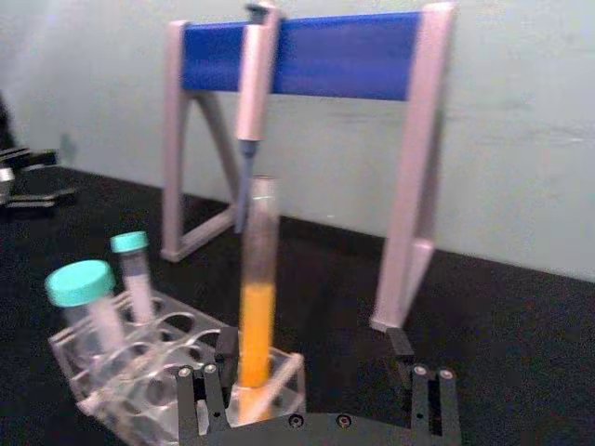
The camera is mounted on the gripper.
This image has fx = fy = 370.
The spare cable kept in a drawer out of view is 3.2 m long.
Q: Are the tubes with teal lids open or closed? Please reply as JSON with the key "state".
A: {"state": "closed"}
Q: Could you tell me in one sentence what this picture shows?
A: A robot gripper's view of a dark tabletop with a clear rack holding capped tubes and a tube of orange liquid, in front of a pale stand with a blue crossbar and a pipette hanging on it.
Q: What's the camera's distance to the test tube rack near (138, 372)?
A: ~24.8 cm
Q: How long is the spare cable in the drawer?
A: The spare cable is 3.2 m long.
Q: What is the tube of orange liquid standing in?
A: A clear plastic rack
